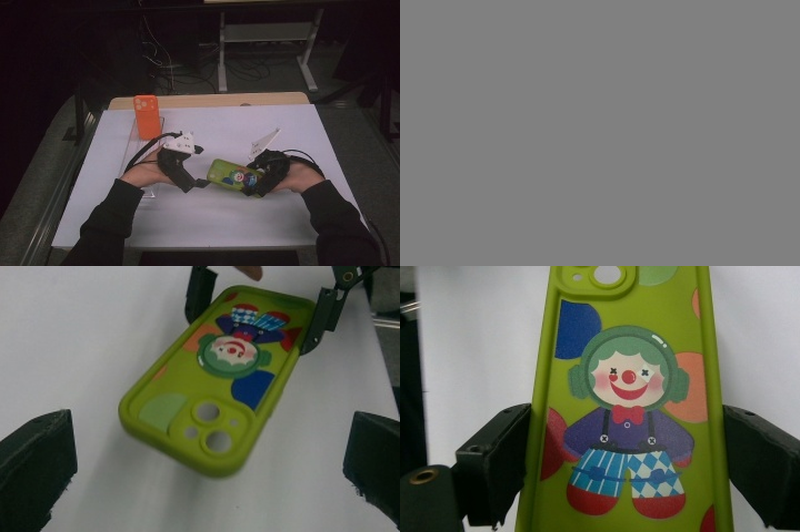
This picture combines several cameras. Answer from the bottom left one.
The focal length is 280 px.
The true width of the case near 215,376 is 7.9 cm.
